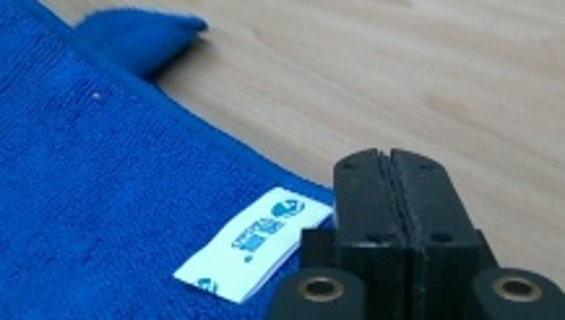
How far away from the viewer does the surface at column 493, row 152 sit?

0.205 m

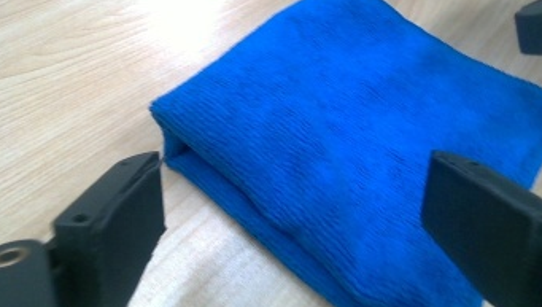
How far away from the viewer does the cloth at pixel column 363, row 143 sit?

0.151 m

